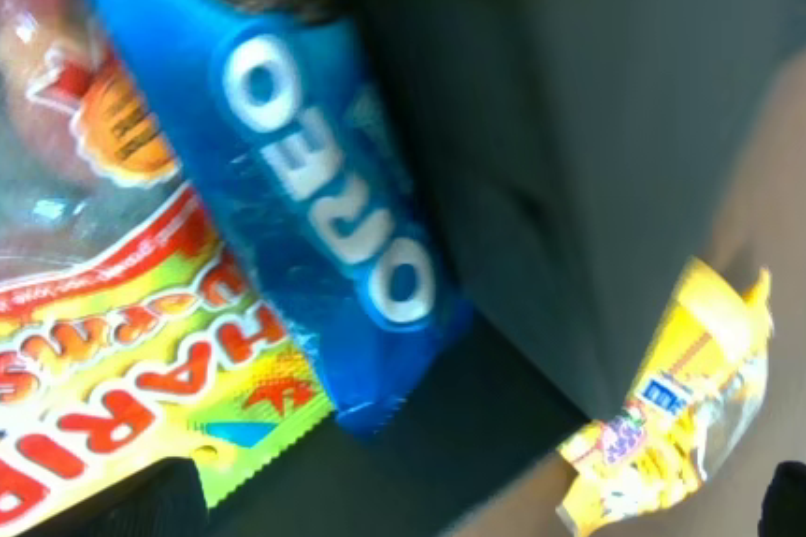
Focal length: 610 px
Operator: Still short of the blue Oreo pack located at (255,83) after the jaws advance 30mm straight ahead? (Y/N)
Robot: Y.
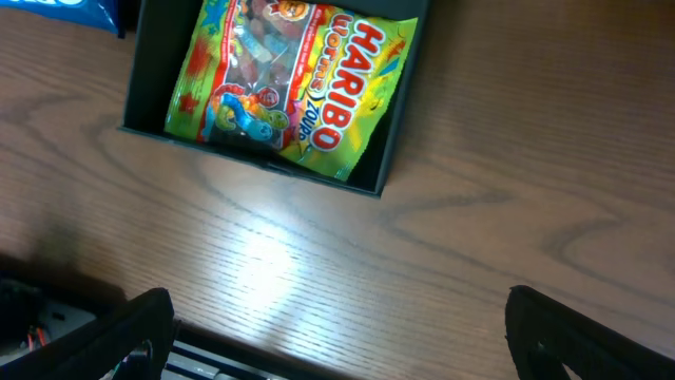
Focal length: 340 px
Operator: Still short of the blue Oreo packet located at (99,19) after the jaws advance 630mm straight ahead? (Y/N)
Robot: N.
